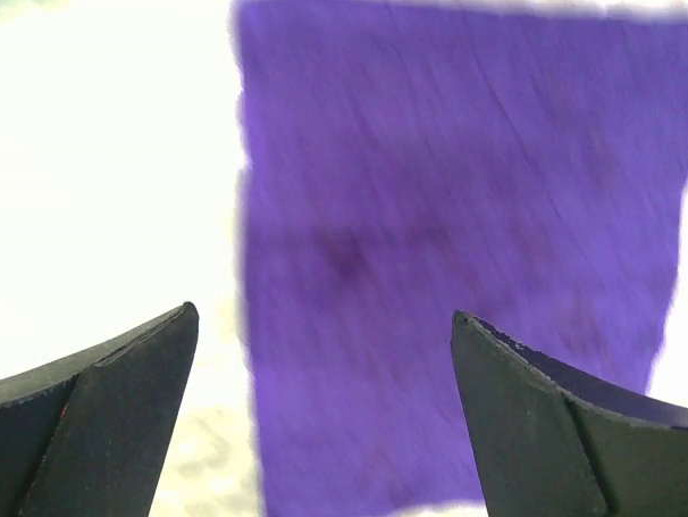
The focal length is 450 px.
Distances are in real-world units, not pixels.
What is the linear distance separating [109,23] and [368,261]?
6.82 inches

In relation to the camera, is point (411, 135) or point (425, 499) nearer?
point (411, 135)

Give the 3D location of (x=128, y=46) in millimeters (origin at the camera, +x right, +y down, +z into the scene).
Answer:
(-101, -100, 207)

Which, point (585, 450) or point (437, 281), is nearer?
point (585, 450)

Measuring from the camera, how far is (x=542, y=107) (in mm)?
249

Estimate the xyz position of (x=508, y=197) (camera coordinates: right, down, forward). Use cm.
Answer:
(9.5, -3.6, 26.0)

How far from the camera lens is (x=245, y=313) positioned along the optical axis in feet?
0.833

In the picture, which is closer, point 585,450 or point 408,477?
point 585,450

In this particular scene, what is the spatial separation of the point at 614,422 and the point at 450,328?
221 millimetres

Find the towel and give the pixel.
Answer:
(455, 252)

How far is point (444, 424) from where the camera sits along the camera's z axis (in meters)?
0.300

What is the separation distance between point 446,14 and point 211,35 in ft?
0.388

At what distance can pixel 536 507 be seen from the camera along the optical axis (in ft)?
0.275

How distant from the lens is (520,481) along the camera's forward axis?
0.091 m

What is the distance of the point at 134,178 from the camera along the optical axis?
224 mm

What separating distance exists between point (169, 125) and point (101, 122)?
0.104ft

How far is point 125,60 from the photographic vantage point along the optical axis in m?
0.209

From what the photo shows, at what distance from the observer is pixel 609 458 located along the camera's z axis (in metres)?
0.062
